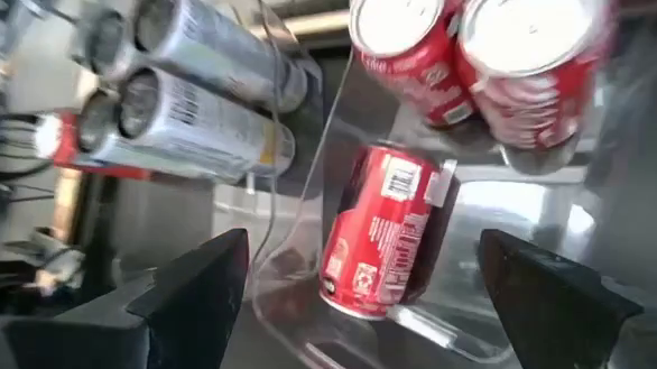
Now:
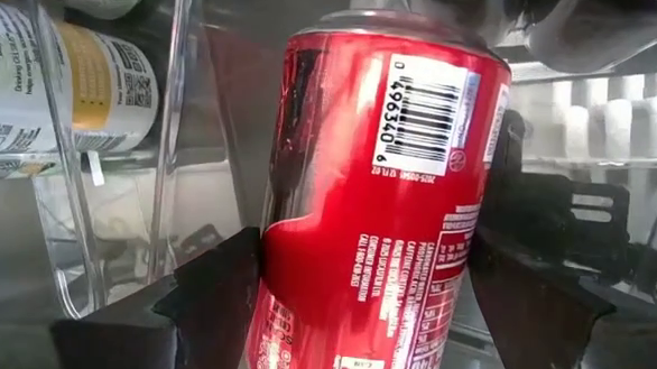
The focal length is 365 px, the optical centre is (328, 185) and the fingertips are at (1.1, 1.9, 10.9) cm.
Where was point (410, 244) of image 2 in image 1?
[391, 223]
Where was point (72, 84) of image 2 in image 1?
[264, 143]
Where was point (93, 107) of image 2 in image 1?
[268, 154]
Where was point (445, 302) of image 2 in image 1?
[406, 252]
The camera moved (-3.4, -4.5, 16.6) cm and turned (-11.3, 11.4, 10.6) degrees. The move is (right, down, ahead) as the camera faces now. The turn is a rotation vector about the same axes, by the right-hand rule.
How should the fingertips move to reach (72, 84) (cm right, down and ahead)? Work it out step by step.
In image 1: (264, 143)
Lens distortion: small
With the camera's turn undone = (264, 143) rotated by (11.3, -11.4, -10.6) degrees = (166, 84)
Shift in x = 166 - 72 = 94 px
Pixels from centre = 166 - 328 = -162 px
Depth = (focal length * move right - pixels from centre * move ahead) / shift = (365 * (-3.4) - (-162) * 16.6) / 94 = (-1241 - (-2689.2)) / 94 = 1448.2 / 94 = 15.4 cm
Right of the camera ~ -11.0 cm
Down from the camera ~ -4.3 cm
From the fingertips = (right, down, depth) - fingertips = (-11.0, -4.3, 15.4) - (1.1, 1.9, 10.9) = (-12.1, -6.2, 4.5) cm
Between the fingers? no
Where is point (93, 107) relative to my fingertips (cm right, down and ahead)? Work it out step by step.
In image 1: (268, 154)
Lens distortion: small
With the camera's turn undone = (268, 154) rotated by (11.3, -11.4, -10.6) degrees = (174, 95)
Shift in x = 174 - 93 = 81 px
Pixels from centre = 174 - 328 = -154 px
Depth = (focal length * move right - pixels from centre * move ahead) / shift = (365 * (-3.4) - (-154) * 16.6) / 81 = (-1241 - (-2556.4)) / 81 = 1315.4 / 81 = 16.2 cm
Right of the camera ~ -10.5 cm
Down from the camera ~ -3.6 cm
From the fingertips = (right, down, depth) - fingertips = (-10.5, -3.6, 16.2) - (1.1, 1.9, 10.9) = (-11.6, -5.5, 5.3) cm
Between the fingers? no
